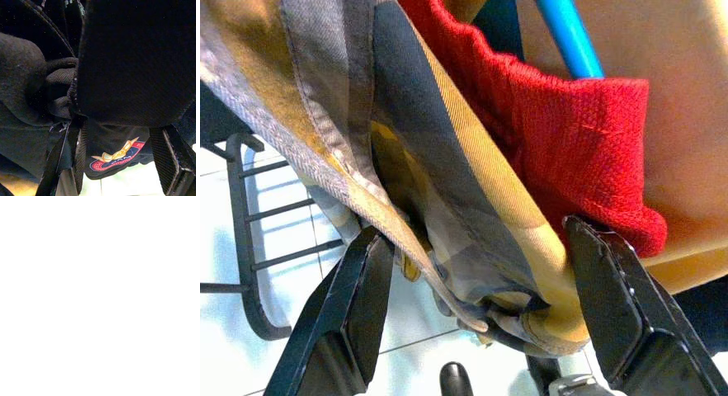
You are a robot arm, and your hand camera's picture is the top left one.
Which one is more in the foreground, the black garment seen at 145,61 or point 108,119?
=> The black garment seen at 145,61
In this photo, does point 131,68 lie less than 40 mm from the point the shot was taken from? Write 1 for yes and 0 for no.
=> 0
Depth reading at point 112,110 (mm)?
=> 72 mm
Is it the case that point 104,145 is closer to the camera than point 63,175? Write 1 for yes and 0 for no.
=> 0
camera to point 148,94 distance pls
(Unit: mm)
=> 64 mm
